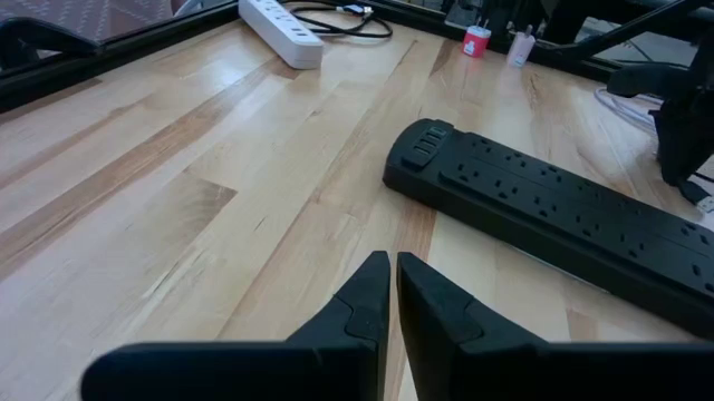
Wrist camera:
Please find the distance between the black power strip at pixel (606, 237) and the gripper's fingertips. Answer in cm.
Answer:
about 21.9 cm
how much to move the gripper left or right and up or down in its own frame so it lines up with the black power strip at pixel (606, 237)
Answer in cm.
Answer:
right: 16.4 cm / down: 5.4 cm
